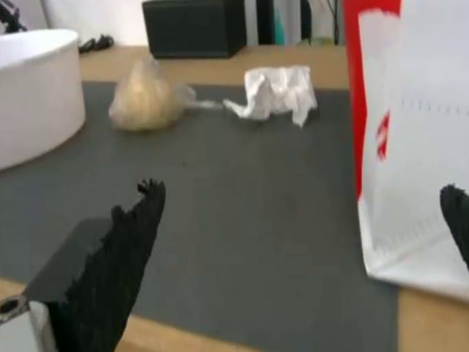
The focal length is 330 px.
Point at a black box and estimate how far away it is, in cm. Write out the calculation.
Pixel: (196, 24)
Endpoints: (146, 29), (244, 23)
Apparent size = √((244 - 146)² + (29 - 23)²) = 98 px
Real size ≈ 22.3 cm
Depth = focal length × real size / apparent size = 330 × 22.3 / 98 = 75.1 cm
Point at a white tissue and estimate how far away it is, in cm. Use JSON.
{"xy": [278, 90], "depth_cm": 44.8}
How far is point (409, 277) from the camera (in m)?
0.22
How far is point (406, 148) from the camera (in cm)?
20.2
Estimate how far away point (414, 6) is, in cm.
17.9
